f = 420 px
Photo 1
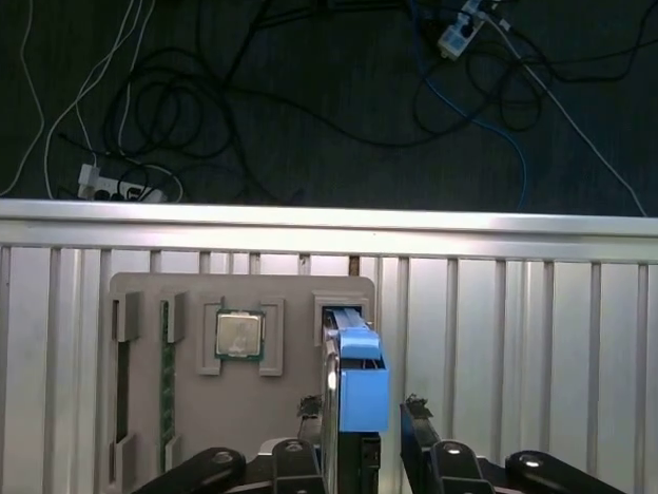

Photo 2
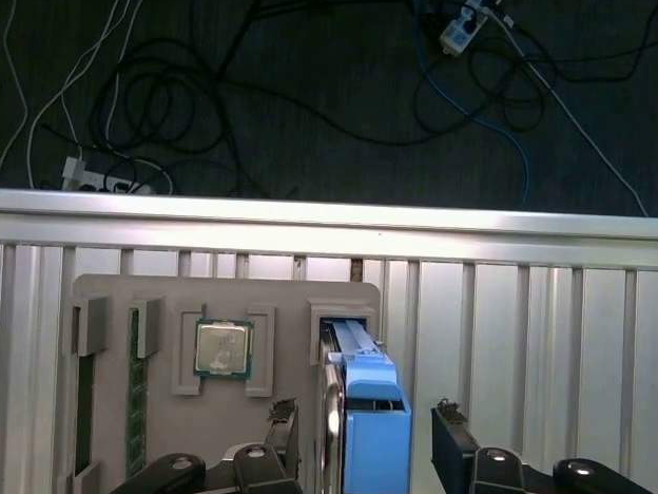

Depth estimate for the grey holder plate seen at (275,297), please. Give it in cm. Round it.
28 cm.

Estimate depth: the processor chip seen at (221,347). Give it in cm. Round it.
The depth is 27 cm.

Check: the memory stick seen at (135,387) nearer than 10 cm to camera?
No

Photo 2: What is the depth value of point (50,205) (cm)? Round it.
Approximately 28 cm.

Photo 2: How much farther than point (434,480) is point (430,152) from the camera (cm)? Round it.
Something like 84 cm.

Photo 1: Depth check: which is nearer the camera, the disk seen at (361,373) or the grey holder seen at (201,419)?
The disk is the nearer one.

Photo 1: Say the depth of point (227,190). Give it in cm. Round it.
Around 116 cm.

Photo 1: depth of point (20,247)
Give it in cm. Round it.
I'd estimate 33 cm.

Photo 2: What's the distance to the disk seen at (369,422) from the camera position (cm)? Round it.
13 cm, roughly.

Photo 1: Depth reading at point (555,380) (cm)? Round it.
The camera is 33 cm from point (555,380).

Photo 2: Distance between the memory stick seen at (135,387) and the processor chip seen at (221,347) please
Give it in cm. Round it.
Approximately 6 cm.

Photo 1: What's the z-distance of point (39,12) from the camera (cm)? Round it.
About 118 cm from the camera.

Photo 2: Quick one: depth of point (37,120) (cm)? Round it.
I'd estimate 112 cm.

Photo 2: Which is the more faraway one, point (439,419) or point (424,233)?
point (424,233)

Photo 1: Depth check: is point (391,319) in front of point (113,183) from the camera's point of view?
Yes

